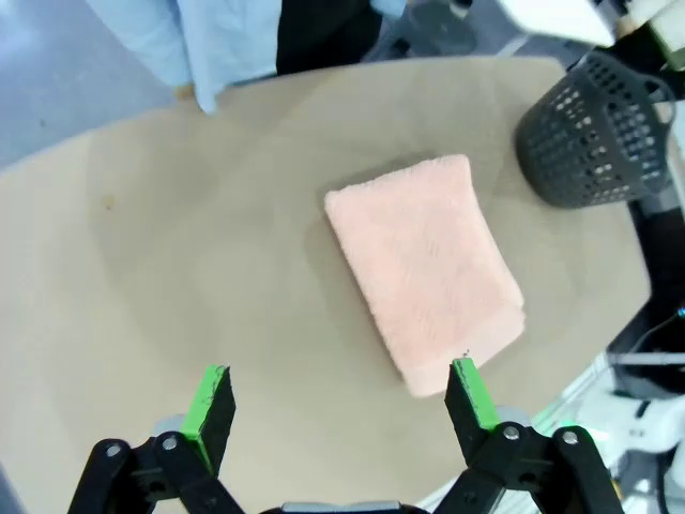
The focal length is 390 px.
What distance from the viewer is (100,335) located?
0.35 m

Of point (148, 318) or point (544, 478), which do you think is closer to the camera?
point (544, 478)

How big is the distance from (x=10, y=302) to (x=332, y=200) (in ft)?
1.29

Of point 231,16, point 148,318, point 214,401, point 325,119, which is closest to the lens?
point 214,401

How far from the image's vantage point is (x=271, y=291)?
1.399 ft

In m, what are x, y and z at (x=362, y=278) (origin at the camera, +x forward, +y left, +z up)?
(0.422, -0.022, -0.017)

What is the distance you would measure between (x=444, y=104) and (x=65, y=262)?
22.26 inches

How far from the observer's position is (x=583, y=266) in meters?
0.61

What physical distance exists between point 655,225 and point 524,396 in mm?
1602

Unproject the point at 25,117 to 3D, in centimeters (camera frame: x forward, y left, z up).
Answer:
(106.6, 123.2, 56.7)

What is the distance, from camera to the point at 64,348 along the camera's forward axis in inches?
13.27

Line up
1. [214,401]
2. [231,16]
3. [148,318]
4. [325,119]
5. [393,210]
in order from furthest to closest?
[325,119], [393,210], [148,318], [231,16], [214,401]

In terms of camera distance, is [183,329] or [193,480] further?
[183,329]

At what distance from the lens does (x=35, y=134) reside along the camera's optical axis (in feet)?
3.54

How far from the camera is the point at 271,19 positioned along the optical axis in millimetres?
364

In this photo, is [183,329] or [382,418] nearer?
[183,329]

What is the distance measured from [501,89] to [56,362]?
78.6 centimetres

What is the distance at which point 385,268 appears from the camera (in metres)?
0.42

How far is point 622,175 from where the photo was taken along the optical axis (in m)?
0.42

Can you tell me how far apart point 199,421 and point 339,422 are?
1.150 ft

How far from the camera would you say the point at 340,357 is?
1.448 ft

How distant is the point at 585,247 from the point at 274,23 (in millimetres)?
634

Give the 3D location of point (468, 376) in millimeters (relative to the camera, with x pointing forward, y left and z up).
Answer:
(123, -43, -38)
